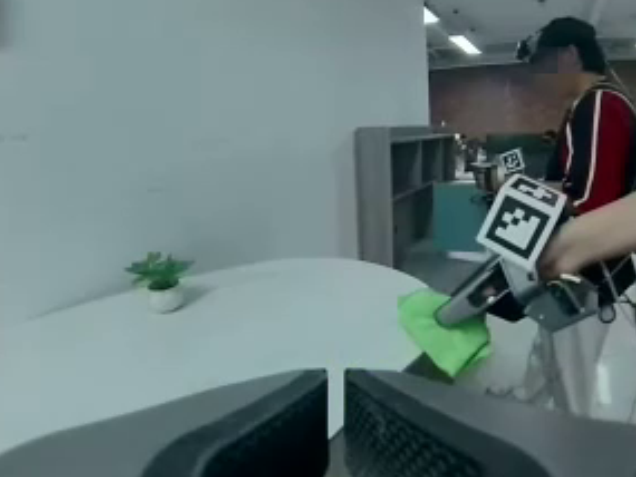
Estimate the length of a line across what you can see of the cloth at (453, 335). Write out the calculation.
True size ≈ 11.9 cm
Edges: (410, 293), (477, 359)
Apparent size = √((477 − 410)² + (359 − 293)²) = 94 px
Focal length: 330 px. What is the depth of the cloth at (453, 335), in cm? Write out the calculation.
Depth = focal length × true size ÷ apparent size = 330 × 11.9 ÷ 94 = 41.8 cm
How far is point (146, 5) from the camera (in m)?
0.593
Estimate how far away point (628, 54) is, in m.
3.840
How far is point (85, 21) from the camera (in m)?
0.504
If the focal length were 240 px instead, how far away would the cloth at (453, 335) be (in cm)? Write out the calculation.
Depth = focal length × true size ÷ apparent size = 240 × 11.9 ÷ 94 = 30.4 cm
